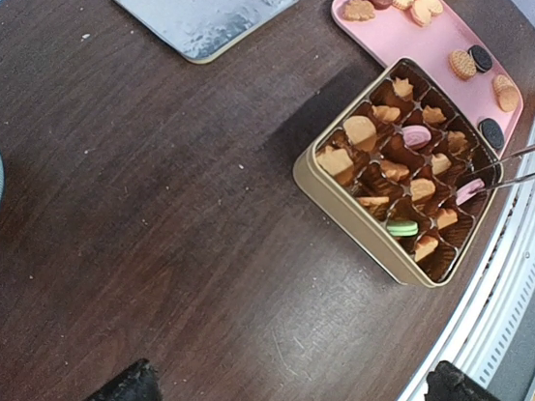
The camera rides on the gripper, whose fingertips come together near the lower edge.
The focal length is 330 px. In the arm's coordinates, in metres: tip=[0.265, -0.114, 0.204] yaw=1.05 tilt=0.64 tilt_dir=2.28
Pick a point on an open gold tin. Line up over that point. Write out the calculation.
Open gold tin: at (344, 201)
Spot straight below the gripper: (240, 310)
Error right in the picture ≈ 0.077 m
Error up in the picture ≈ 0.093 m
Picture right, in the arm's axes = (cos(yaw), sin(yaw)) = (cos(1.05), sin(1.05)) = (0.498, 0.867)
Picture up, in the arm's axes = (-sin(yaw), cos(yaw)) = (-0.867, 0.498)
Move = error right × picture right + error up × picture up = 0.077 × (0.498, 0.867) + 0.093 × (-0.867, 0.498) = (-0.042, 0.113) m
Target = tip + move = (0.265, -0.114) + (-0.042, 0.113) = (0.223, -0.001) m
Distance to move = √((-0.042)² + 0.113²) = 0.121 m
Lined up to begin with (within 0.02 m)? 0.121 ≥ 0.02, so no
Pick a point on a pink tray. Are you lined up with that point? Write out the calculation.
Pink tray: at (407, 42)
Spot straight below the gripper: (240, 310)
Error right in the picture ≈ 0.206 m
Error up in the picture ≈ 0.335 m
Picture right, in the arm's axes = (cos(yaw), sin(yaw)) = (cos(1.05), sin(1.05)) = (0.498, 0.867)
Picture up, in the arm's axes = (-sin(yaw), cos(yaw)) = (-0.867, 0.498)
Move = error right × picture right + error up × picture up = 0.206 × (0.498, 0.867) + 0.335 × (-0.867, 0.498) = (-0.188, 0.345) m
Target = tip + move = (0.265, -0.114) + (-0.188, 0.345) = (0.077, 0.231) m
Distance to move = √((-0.188)² + 0.345²) = 0.393 m
Lined up (within 0.02 m)? 0.393 ≥ 0.02, so no
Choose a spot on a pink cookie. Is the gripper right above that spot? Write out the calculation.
Pink cookie: at (470, 191)
Spot straight below the gripper: (240, 310)
Error right in the picture ≈ 0.226 m
Error up in the picture ≈ 0.113 m
Picture right, in the arm's axes = (cos(yaw), sin(yaw)) = (cos(1.05), sin(1.05)) = (0.498, 0.867)
Picture up, in the arm's axes = (-sin(yaw), cos(yaw)) = (-0.867, 0.498)
Move = error right × picture right + error up × picture up = 0.226 × (0.498, 0.867) + 0.113 × (-0.867, 0.498) = (0.015, 0.252) m
Target = tip + move = (0.265, -0.114) + (0.015, 0.252) = (0.280, 0.138) m
Distance to move = √(0.015² + 0.252²) = 0.252 m
Lined up (within 0.02 m)? 0.252 ≥ 0.02, so no
